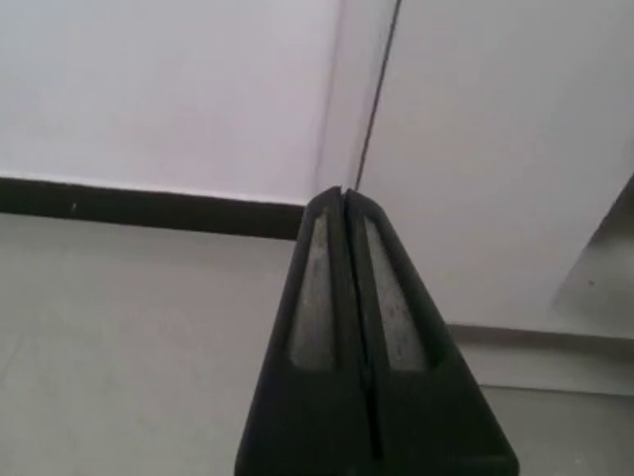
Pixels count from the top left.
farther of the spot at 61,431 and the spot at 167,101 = spot at 167,101
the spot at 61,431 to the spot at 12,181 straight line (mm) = 348
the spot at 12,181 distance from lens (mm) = 712
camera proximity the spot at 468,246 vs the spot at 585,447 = spot at 468,246
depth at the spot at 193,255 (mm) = 755
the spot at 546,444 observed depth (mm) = 666
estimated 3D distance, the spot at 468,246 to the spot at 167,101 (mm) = 403
